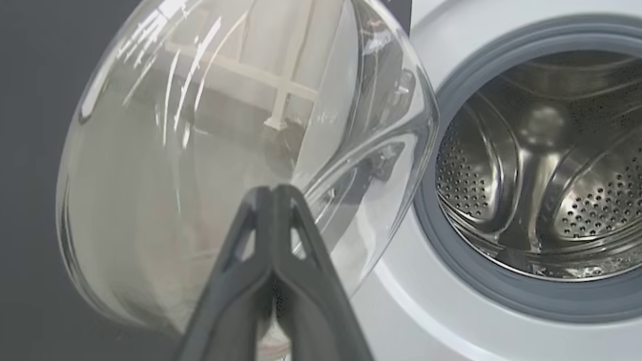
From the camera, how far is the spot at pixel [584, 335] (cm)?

Roughly 58.3 cm

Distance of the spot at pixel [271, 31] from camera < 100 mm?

Nope

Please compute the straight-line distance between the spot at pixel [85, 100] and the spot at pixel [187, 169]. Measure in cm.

Roughly 6.0 cm

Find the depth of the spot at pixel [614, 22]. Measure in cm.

Roughly 48.1 cm

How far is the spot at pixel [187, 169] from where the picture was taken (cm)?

Roughly 23.5 cm

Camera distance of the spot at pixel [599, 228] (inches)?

Roughly 33.6 in

